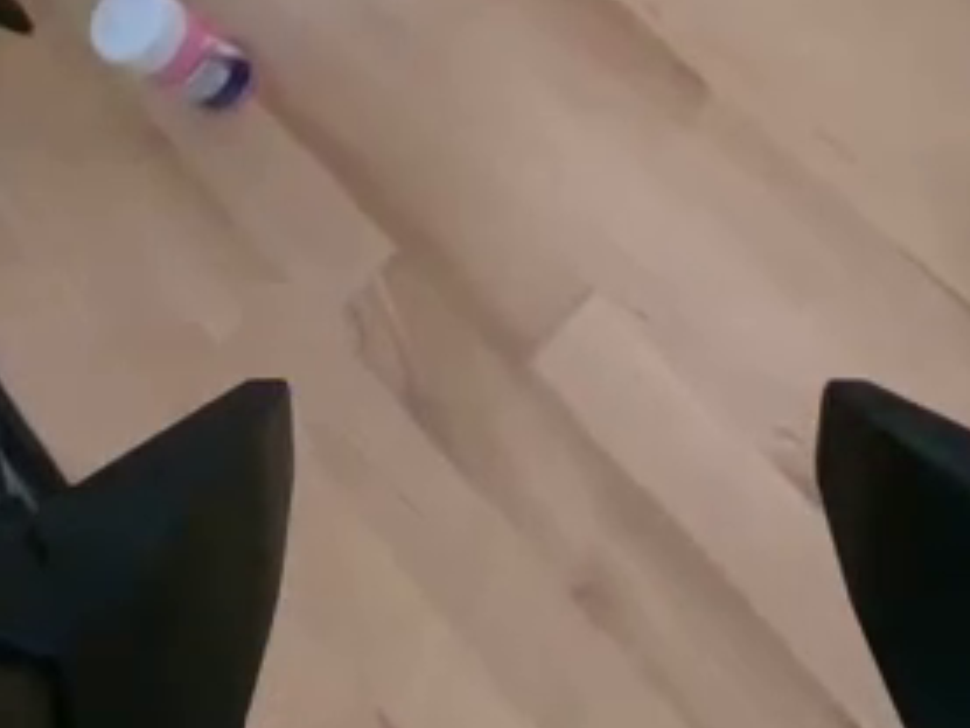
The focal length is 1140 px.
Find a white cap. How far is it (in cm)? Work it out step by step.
Position in the image: (138, 26)
Edges: (94, 10), (180, 39)
Apparent size = sqrt((180 - 94)^2 + (39 - 10)^2) = 91 px
Physical size: about 4.1 cm
Depth = focal length * physical size / apparent size = 1140 * 4.1 / 91 = 51.4 cm
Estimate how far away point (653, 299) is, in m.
0.46
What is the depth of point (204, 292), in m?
0.54
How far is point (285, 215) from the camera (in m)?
0.53
